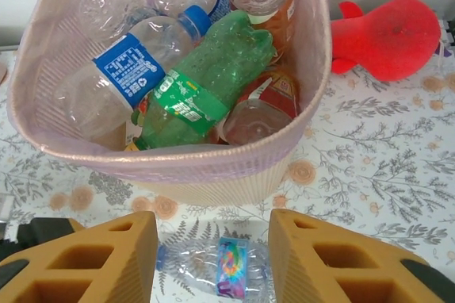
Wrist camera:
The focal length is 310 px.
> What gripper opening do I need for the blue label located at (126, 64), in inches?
1.9 in
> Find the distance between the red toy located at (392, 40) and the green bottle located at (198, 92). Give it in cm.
35.4 cm
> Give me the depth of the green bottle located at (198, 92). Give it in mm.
247 mm
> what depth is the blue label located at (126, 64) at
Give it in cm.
26.4 cm
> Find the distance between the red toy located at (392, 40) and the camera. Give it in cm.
45.2 cm
